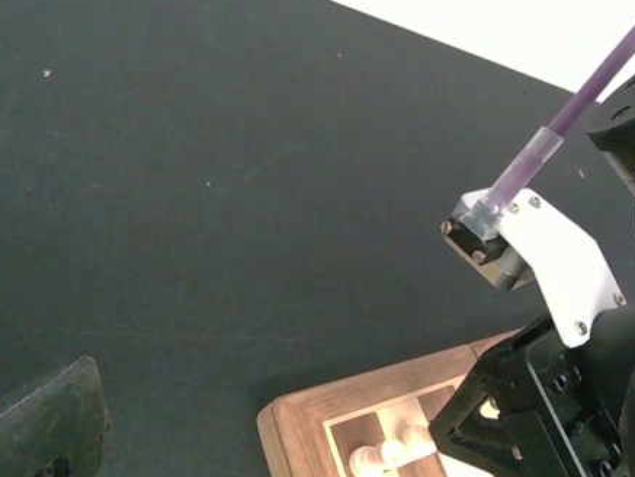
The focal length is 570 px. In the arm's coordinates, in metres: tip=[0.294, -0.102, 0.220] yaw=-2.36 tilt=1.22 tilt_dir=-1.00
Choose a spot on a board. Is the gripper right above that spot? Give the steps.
Board: pixel (295, 434)
Spot straight below the gripper: below the image
Offset right in the image ≈ 0.063 m
Offset up in the image ≈ 0.060 m
Image right, in the arm's axes = (cos(yaw), sin(yaw)) = (cos(-2.36), sin(-2.36)) = (-0.710, -0.704)
Image up, in the arm's axes = (-sin(yaw), cos(yaw)) = (0.704, -0.710)
Move = offset right · image right + offset up · image up = 0.063 · (-0.710, -0.704) + 0.060 · (0.704, -0.710) = (-0.002, -0.087) m
New position = tip + move = (0.294, -0.102) + (-0.002, -0.087) = (0.292, -0.189) m
Distance to move = √((-0.002)² + (-0.087)²) = 0.087 m
Lined up (within 0.02 m)? 0.087 ≥ 0.02, so no
